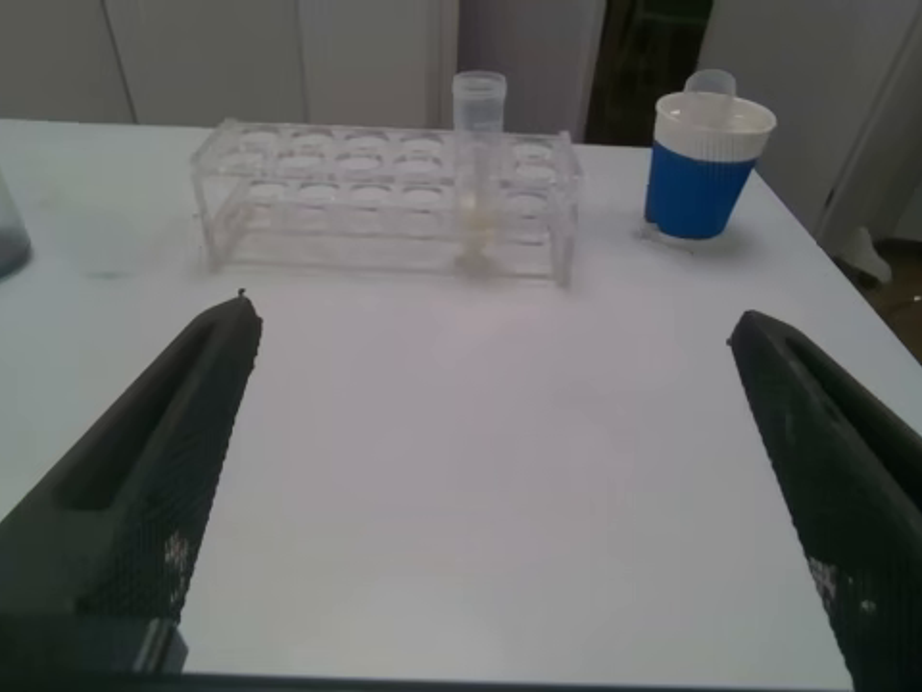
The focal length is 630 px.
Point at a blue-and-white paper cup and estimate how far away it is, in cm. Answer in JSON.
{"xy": [713, 125], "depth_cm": 40.5}
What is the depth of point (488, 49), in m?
1.199
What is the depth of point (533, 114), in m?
1.241
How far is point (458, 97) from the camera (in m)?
0.364
